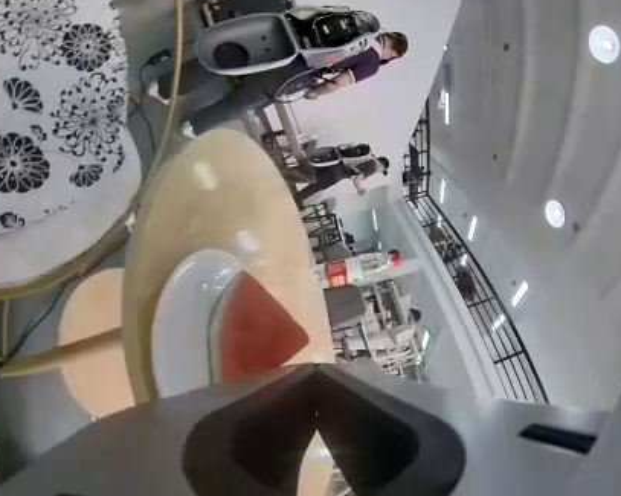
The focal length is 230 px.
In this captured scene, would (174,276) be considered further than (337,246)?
No

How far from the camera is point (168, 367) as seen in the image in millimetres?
106

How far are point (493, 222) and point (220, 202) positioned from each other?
6324 mm

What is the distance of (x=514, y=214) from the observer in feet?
13.35

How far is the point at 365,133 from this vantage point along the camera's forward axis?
3415 millimetres

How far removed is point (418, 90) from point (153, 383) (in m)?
4.24

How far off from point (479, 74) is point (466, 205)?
3.25 meters

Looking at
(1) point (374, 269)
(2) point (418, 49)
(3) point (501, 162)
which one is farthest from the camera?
(3) point (501, 162)

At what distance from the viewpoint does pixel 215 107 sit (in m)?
1.32

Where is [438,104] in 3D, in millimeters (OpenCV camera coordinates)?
(3182, -3618, 4773)

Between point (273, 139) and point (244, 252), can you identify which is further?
point (273, 139)

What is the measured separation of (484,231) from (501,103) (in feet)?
10.01

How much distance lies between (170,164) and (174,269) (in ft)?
0.26

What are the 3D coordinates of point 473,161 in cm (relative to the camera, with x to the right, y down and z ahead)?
(416.5, -225.5, 494.9)

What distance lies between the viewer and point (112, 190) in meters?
0.31

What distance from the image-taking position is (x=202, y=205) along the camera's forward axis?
0.18 metres

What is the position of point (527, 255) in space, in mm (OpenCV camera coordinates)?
(4596, 146, 3788)

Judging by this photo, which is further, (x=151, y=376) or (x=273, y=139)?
(x=273, y=139)

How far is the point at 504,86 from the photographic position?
3.38 metres

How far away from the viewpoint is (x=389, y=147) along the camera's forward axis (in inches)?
146.60

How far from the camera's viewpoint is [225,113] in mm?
1337

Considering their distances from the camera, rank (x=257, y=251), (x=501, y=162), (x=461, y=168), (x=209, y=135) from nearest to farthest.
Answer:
1. (x=209, y=135)
2. (x=257, y=251)
3. (x=501, y=162)
4. (x=461, y=168)

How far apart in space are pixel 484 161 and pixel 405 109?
3107mm
